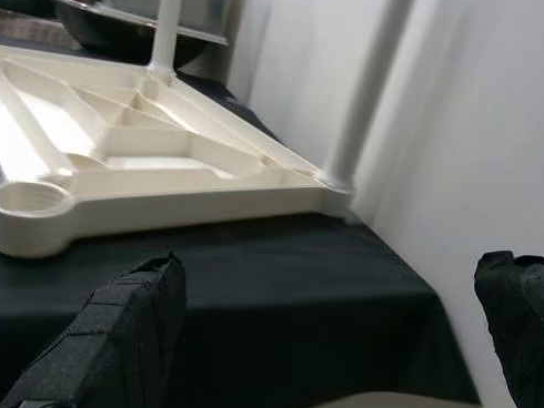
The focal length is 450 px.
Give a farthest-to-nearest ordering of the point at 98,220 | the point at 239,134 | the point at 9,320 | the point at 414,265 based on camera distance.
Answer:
the point at 239,134
the point at 414,265
the point at 98,220
the point at 9,320

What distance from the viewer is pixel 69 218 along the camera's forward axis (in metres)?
0.33

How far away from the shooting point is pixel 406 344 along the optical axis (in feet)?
1.41

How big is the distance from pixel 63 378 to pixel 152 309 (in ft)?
0.08

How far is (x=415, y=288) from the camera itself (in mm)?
424

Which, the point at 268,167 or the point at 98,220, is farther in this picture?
the point at 268,167

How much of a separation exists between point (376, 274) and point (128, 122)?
0.36 meters

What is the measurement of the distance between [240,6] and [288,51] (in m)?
0.26

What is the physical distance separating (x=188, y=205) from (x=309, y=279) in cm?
12.8

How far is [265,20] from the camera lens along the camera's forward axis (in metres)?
0.85

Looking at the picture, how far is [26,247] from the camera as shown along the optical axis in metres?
0.31

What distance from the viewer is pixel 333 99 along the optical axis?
2.090 ft

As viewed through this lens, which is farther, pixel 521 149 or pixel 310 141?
pixel 310 141

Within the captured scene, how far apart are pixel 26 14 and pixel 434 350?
1.21 m

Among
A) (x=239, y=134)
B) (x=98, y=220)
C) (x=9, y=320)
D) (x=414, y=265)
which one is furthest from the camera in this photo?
(x=239, y=134)

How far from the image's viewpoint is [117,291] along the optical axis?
82 mm

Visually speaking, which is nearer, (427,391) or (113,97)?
(427,391)

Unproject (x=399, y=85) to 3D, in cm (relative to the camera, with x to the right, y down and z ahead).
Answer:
(14.6, -13.6, 51.7)

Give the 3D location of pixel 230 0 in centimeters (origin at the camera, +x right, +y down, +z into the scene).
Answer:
(-8.9, -43.5, 98.2)

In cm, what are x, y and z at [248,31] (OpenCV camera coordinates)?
(-4.7, -34.4, 91.4)

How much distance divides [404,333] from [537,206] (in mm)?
165

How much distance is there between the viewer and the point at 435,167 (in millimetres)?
459

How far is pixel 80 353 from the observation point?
6.6 centimetres
